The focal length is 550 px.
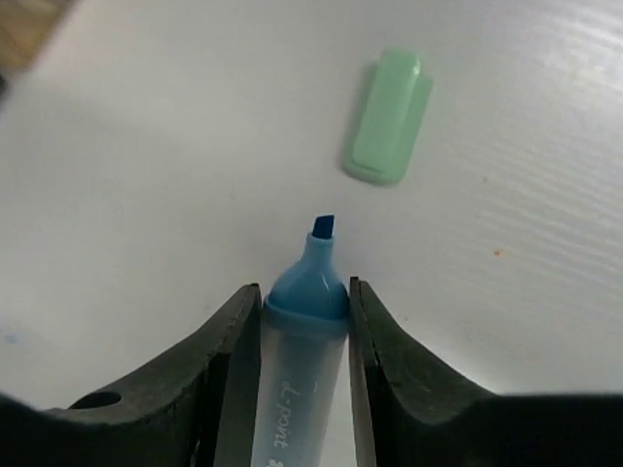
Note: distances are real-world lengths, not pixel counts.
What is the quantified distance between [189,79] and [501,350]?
0.161 meters

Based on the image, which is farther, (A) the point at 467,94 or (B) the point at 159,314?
(B) the point at 159,314

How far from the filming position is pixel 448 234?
0.201 meters

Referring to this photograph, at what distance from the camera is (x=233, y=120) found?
218 millimetres

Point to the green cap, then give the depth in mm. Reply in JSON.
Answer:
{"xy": [387, 119], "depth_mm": 185}

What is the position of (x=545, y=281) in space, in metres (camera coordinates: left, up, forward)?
(-0.084, -0.017, 0.194)

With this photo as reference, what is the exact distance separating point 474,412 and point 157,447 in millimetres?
34

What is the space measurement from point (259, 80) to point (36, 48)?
0.335ft

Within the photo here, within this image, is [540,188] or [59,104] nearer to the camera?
[540,188]

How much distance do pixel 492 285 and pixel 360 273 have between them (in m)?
0.050

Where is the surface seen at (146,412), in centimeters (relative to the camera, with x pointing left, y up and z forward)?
(2.0, -2.1, 6.6)

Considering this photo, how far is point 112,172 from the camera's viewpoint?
23.6 cm

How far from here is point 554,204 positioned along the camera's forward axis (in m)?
0.190

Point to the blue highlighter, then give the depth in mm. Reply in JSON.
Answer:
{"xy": [298, 367], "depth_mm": 145}

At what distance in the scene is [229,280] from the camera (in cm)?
22.7

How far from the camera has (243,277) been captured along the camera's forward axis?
0.226m

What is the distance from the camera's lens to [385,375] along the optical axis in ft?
0.275

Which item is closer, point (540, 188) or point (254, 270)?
point (540, 188)

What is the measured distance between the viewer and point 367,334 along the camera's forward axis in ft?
0.340
